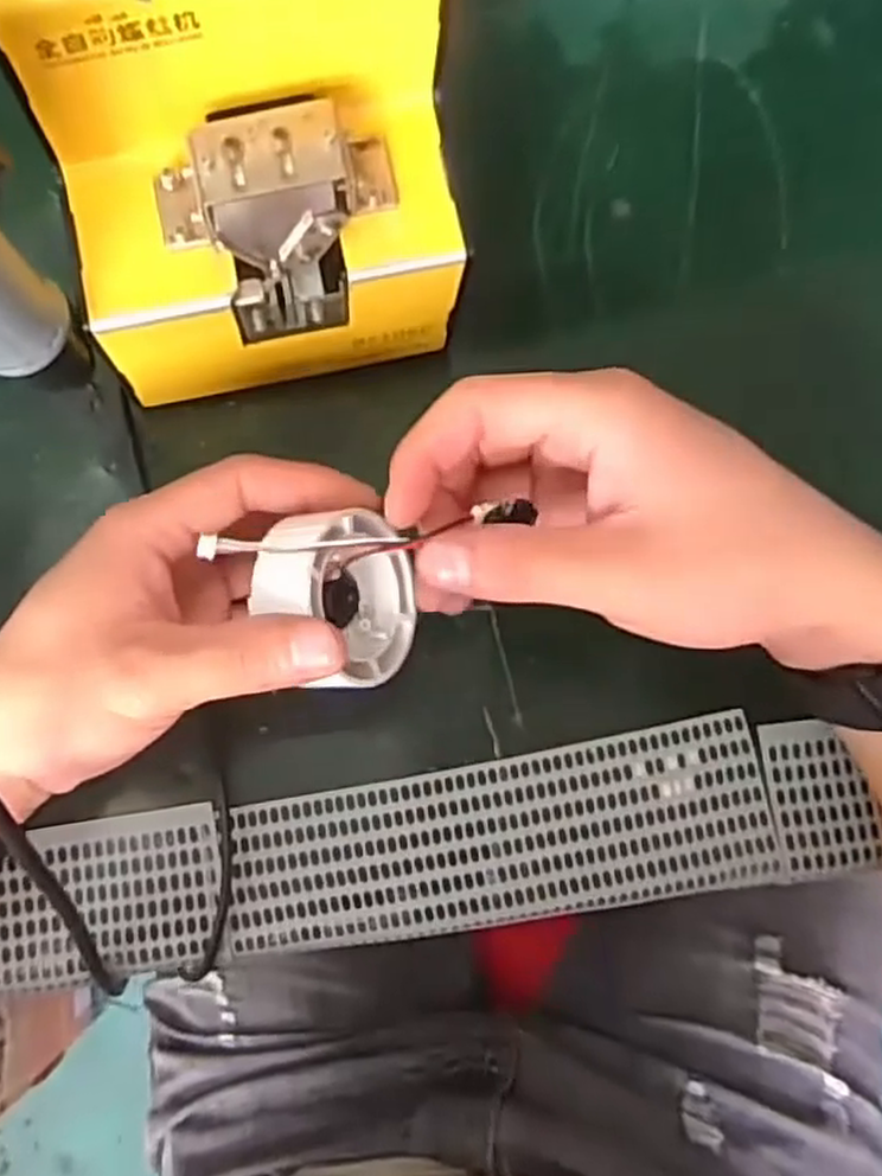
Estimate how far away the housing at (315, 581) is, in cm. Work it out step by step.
Opposite edges: (334, 510), (334, 689)
True size ≈ 5.5 cm
Size in the image = 689 - 510 = 179 px
Focal length ≈ 890 px
Depth = focal length · true size / size in the image = 890 · 5.5 / 179 = 27.3 cm
